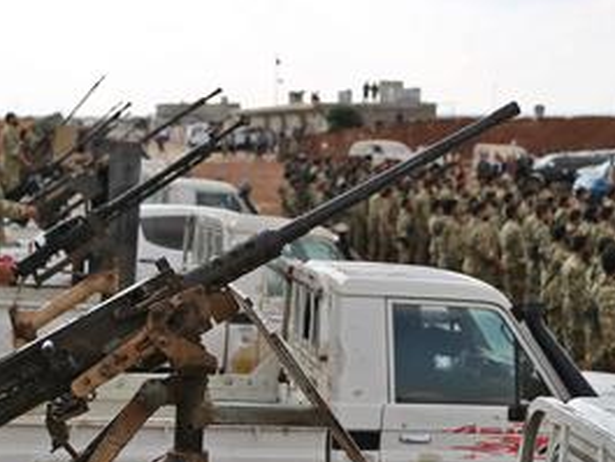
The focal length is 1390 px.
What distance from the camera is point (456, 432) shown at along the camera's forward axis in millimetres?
6730

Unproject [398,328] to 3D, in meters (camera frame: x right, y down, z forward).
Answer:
(0.44, 0.48, 6.82)

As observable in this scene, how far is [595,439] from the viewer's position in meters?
3.94

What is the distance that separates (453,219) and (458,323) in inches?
485

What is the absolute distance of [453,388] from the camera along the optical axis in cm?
682

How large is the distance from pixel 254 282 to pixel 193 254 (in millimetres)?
1738

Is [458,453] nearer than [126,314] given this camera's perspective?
No

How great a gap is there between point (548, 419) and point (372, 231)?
782 inches

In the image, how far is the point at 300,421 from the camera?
21.1ft

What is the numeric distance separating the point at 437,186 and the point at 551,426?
834 inches

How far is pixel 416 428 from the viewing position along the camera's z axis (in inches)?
264

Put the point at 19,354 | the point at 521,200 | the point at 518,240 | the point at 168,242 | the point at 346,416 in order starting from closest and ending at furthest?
the point at 19,354 < the point at 346,416 < the point at 168,242 < the point at 518,240 < the point at 521,200

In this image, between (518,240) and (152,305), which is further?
(518,240)

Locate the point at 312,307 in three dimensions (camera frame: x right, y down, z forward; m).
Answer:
(0.03, 0.40, 7.38)

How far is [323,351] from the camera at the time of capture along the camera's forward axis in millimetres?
6948

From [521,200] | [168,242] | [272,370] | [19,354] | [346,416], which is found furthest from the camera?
[521,200]

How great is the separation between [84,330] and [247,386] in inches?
129

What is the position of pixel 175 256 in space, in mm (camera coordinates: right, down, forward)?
(-1297, 249, 13977)

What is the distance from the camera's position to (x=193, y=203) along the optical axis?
17496 millimetres

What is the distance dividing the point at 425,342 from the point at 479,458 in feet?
2.03

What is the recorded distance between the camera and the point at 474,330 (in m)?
6.83

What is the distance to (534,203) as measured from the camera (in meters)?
18.8
